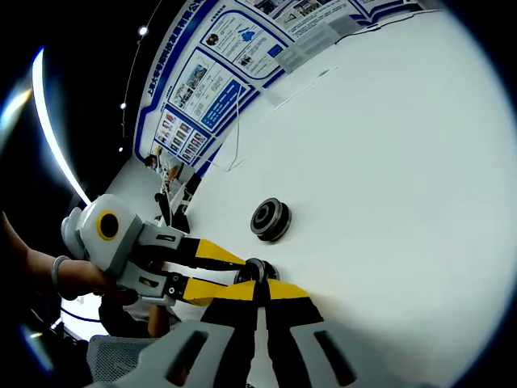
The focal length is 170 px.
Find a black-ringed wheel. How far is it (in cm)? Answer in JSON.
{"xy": [270, 219], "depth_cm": 15.7}
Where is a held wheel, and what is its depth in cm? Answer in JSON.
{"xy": [254, 269], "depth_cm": 13.4}
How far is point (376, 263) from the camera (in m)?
0.080
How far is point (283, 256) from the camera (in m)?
0.143
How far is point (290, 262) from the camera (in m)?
0.135
